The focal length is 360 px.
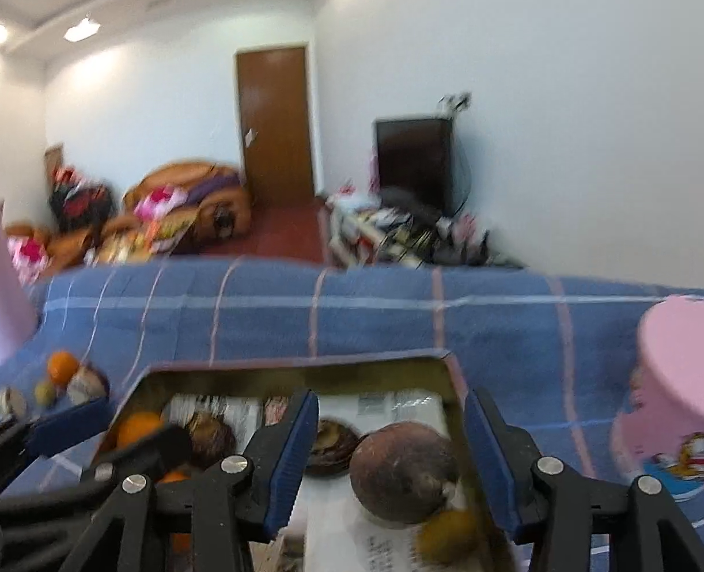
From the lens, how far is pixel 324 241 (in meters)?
3.030

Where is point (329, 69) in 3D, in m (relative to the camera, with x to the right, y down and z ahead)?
(-0.292, -2.272, 3.230)

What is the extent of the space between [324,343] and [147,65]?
4.653m

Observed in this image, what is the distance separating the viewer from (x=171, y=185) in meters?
3.361

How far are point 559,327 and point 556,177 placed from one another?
1013 millimetres

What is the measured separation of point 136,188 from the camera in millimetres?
3334

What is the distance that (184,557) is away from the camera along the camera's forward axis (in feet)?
0.412

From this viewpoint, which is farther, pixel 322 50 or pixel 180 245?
pixel 322 50

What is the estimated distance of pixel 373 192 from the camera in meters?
2.286

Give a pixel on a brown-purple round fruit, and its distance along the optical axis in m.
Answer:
[402,471], 0.136 m

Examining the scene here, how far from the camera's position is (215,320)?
0.281 metres

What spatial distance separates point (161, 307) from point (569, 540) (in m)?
0.339

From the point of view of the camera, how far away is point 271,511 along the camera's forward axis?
67mm

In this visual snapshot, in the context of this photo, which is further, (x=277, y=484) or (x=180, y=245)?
(x=180, y=245)

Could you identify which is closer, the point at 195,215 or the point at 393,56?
the point at 393,56

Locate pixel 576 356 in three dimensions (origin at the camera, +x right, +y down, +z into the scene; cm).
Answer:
(15.2, 4.7, 20.2)

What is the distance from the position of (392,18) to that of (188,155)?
9.581 ft

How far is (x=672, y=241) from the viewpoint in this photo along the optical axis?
61.2cm
